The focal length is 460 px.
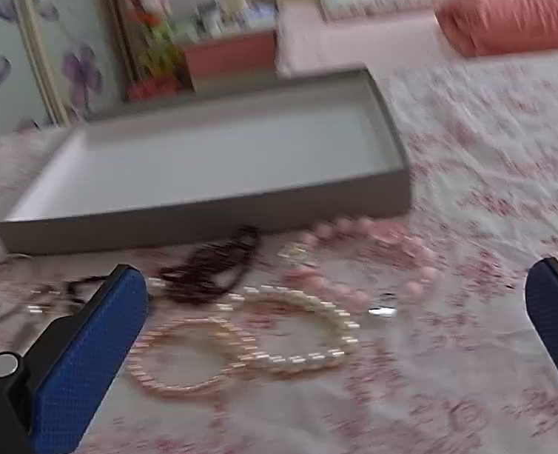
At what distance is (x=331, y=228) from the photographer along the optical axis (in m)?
0.295

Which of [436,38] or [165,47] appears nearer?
[436,38]

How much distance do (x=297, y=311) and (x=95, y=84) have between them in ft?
6.699

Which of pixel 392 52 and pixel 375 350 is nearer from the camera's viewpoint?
pixel 375 350

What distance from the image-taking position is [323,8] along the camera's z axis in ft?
6.013

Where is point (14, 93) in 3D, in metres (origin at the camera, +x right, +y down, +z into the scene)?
(-0.965, -0.418, 1.391)

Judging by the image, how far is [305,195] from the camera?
0.929 ft

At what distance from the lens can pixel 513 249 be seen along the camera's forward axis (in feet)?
0.797

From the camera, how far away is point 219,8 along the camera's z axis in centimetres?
206.2

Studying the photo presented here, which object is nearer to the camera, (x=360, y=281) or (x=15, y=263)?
(x=360, y=281)

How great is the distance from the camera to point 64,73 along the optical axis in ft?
5.532

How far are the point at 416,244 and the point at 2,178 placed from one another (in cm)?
45.7

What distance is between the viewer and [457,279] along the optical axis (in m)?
0.237

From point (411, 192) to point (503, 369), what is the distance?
133 mm

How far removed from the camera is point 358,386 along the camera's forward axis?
20.2 centimetres

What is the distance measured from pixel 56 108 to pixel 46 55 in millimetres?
214

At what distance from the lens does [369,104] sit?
16.30 inches

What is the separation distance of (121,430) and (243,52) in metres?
1.994

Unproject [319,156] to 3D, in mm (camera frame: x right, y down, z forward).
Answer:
(33, -57, 369)

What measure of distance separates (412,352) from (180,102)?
36.1cm

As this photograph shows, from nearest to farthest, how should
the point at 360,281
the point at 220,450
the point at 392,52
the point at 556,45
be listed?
the point at 220,450, the point at 360,281, the point at 556,45, the point at 392,52

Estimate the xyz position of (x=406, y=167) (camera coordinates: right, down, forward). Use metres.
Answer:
(0.079, -0.036, 0.273)

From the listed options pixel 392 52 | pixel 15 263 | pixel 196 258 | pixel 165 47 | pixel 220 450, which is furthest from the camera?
pixel 165 47
